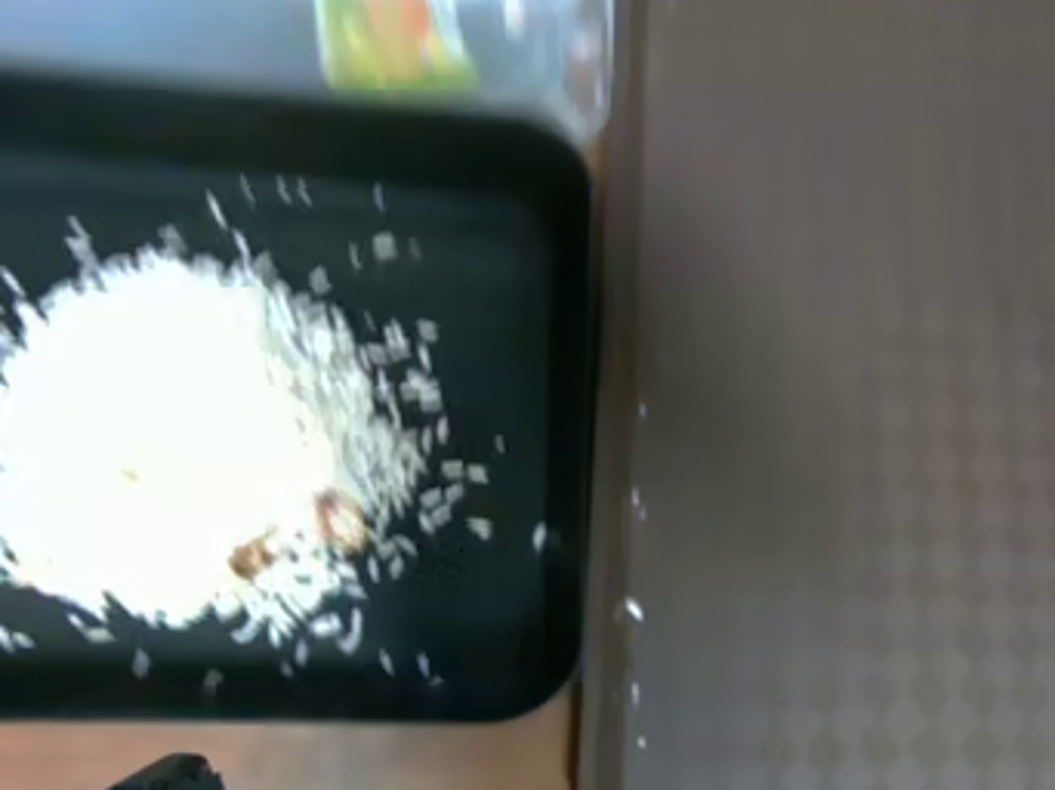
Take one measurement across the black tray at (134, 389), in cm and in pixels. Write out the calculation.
Real size ≈ 18.8 cm
Endpoints: (134, 87), (134, 717)
Size in pixels = 717 - 87 = 630 px
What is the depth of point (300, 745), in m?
0.294
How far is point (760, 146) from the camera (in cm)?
37.4
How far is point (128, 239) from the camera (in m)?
0.320
